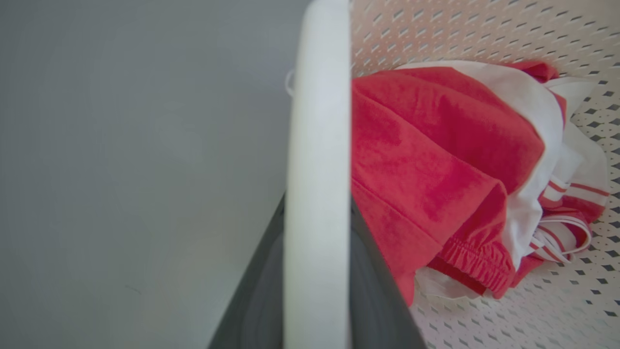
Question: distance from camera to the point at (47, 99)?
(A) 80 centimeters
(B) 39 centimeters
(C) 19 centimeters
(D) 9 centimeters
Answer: (C)

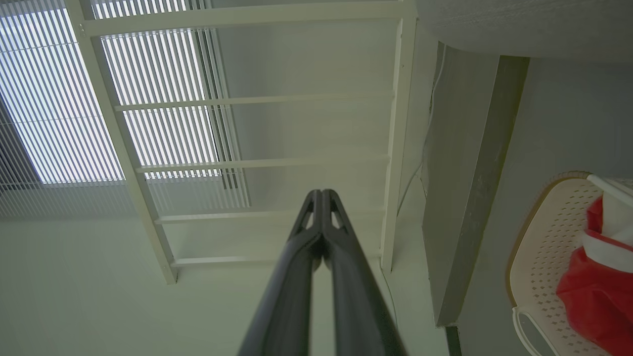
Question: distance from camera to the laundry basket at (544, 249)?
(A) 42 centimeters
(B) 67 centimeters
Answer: (A)

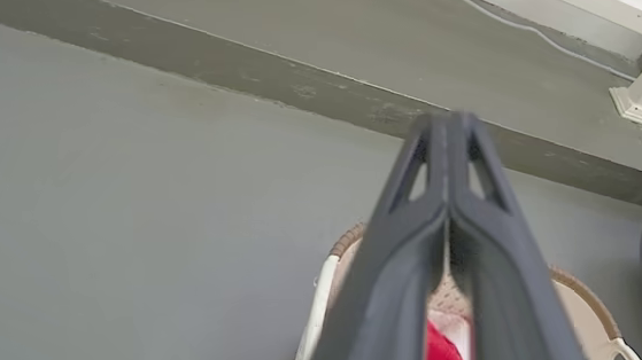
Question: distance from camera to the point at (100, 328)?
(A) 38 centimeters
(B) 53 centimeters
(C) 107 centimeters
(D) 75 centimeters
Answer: (B)

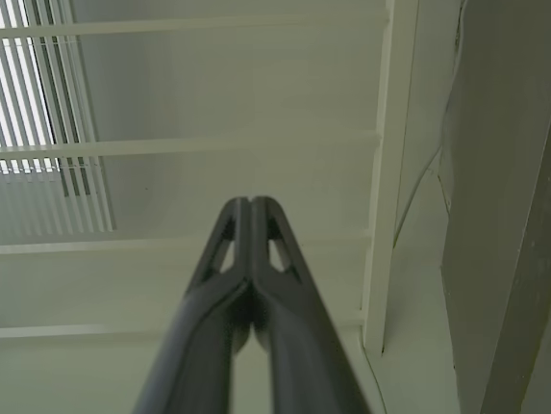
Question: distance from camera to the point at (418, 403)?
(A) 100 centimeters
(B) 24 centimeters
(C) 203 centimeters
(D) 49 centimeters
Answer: (A)

